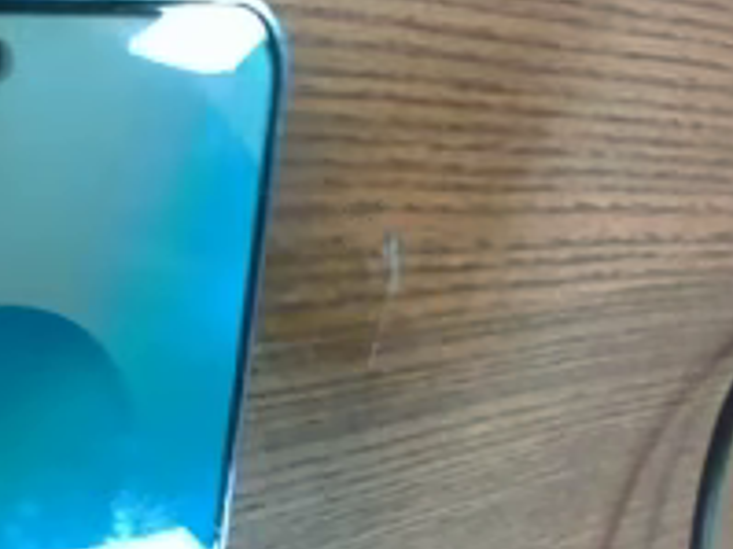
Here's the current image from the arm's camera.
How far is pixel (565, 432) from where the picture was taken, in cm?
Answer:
21.0 centimeters
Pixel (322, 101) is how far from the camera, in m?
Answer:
0.139 meters
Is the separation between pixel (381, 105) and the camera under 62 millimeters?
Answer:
no
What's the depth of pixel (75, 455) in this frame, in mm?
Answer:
111 millimeters
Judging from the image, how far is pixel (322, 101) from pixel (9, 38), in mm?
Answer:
50 millimeters
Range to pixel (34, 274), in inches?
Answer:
4.0 inches
